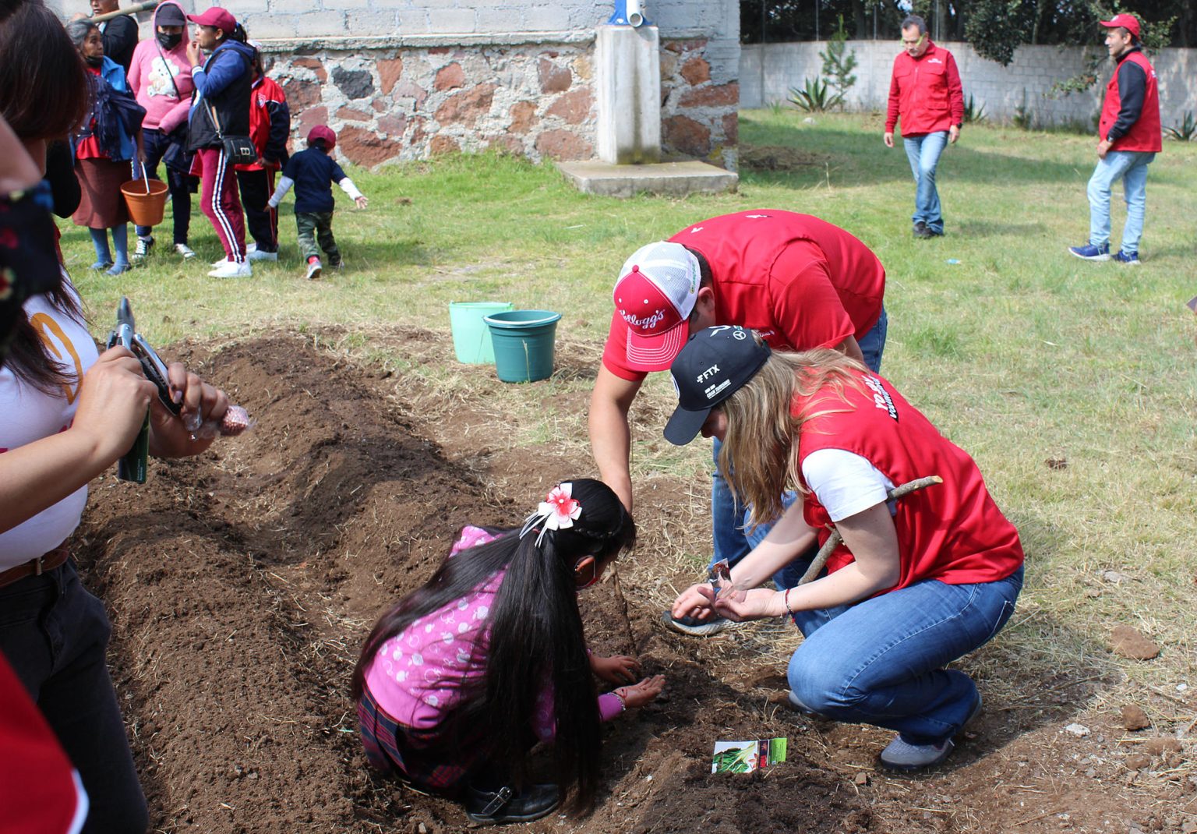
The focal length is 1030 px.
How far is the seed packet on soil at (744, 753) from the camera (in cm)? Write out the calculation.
Endpoints: (712, 758), (787, 754)
Actual span ~ 20.7 cm
Span in pixels = sqrt((787 - 712)**2 + (758 - 754)**2) = 75 px
Depth = focal length * actual span / span in pixels = 1030 * 20.7 / 75 = 284.3 cm
